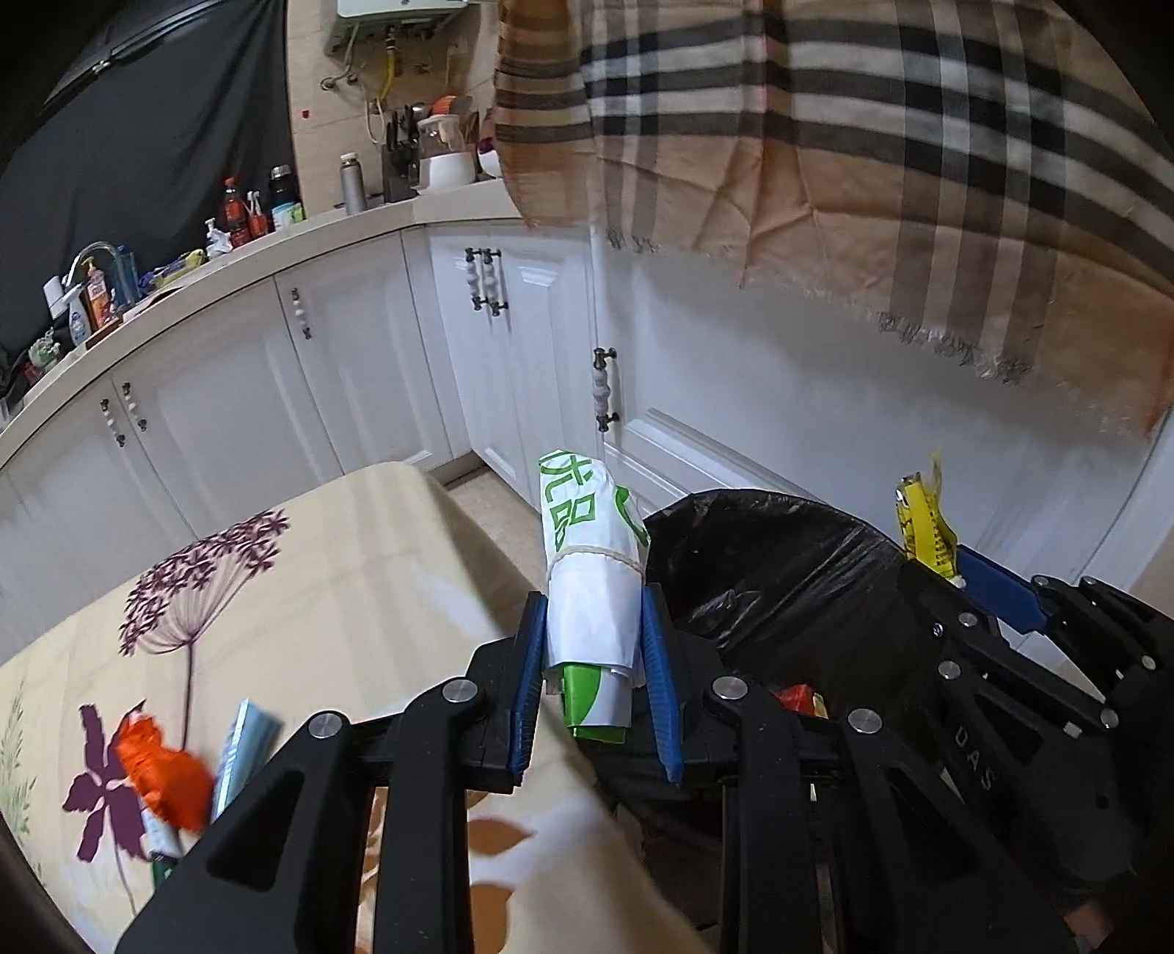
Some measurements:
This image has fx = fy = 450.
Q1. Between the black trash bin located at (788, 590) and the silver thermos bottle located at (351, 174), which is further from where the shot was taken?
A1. The silver thermos bottle.

